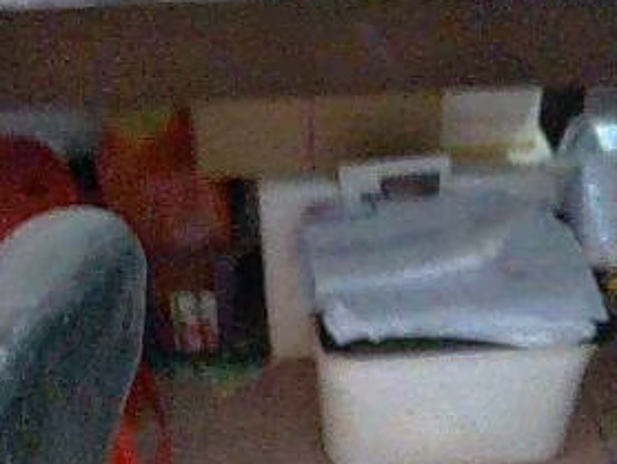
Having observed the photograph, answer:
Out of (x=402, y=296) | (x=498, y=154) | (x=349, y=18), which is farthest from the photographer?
(x=498, y=154)

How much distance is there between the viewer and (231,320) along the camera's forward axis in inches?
47.92

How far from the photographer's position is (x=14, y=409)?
0.069 metres

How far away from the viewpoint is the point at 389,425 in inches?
40.42

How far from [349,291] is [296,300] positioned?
235mm

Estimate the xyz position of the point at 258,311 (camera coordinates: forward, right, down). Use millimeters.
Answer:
(1228, -65, 108)

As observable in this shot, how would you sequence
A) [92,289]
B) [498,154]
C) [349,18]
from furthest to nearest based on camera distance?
[498,154], [349,18], [92,289]

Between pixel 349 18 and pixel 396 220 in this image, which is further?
pixel 396 220

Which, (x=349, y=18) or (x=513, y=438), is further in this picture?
(x=513, y=438)

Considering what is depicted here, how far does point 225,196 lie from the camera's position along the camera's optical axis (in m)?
1.141

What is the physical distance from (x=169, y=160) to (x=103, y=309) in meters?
1.036

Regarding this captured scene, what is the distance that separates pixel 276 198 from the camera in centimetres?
108.5

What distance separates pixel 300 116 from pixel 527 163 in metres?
0.299

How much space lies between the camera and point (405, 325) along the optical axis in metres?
0.934

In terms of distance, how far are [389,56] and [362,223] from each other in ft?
1.684

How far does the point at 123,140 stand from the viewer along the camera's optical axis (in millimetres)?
1120

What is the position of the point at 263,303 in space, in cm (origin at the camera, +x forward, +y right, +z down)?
(121.8, -5.9, 9.5)

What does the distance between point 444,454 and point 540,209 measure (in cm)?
31.3

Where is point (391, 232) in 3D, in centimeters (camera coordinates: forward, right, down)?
(101.9, 9.6, 0.0)

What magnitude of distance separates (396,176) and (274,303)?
0.807 feet

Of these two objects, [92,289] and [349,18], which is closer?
[92,289]

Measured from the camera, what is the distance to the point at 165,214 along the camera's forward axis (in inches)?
44.78

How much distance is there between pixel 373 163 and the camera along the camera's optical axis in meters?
1.052
